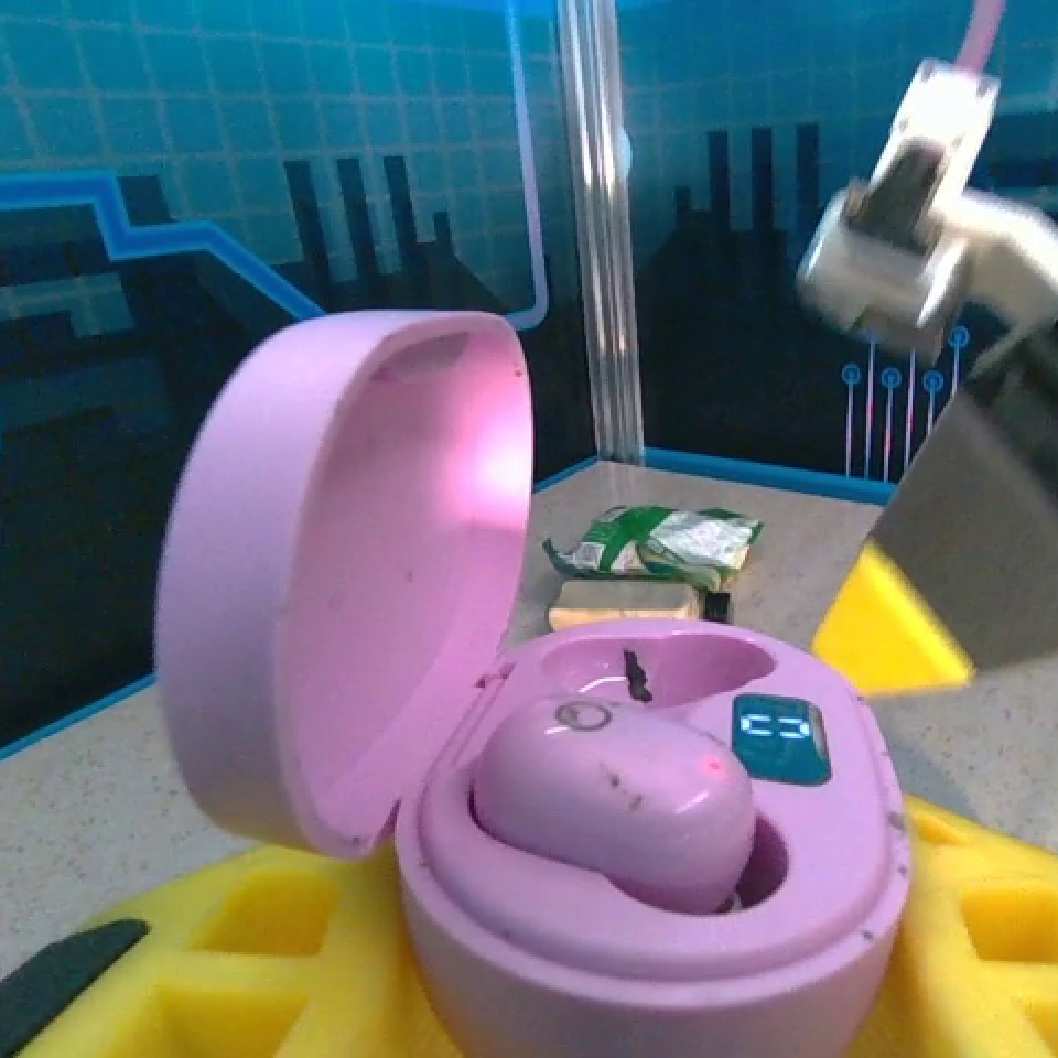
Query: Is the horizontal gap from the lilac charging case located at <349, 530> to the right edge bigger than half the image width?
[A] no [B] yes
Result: [B]
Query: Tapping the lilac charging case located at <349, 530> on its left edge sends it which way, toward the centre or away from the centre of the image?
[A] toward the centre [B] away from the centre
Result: [A]
